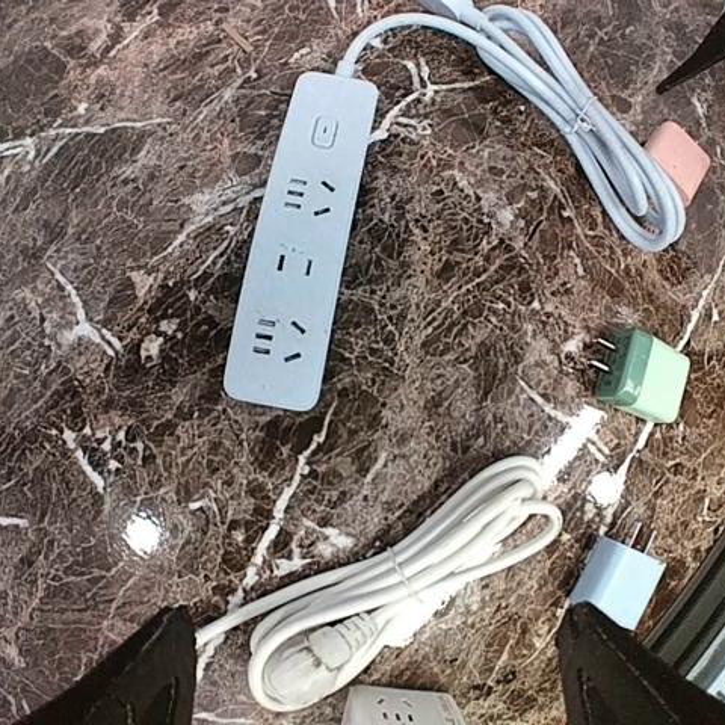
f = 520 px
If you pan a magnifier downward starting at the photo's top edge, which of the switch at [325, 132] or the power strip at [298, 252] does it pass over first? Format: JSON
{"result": "the switch"}
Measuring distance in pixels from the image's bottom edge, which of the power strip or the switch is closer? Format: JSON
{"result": "the power strip"}
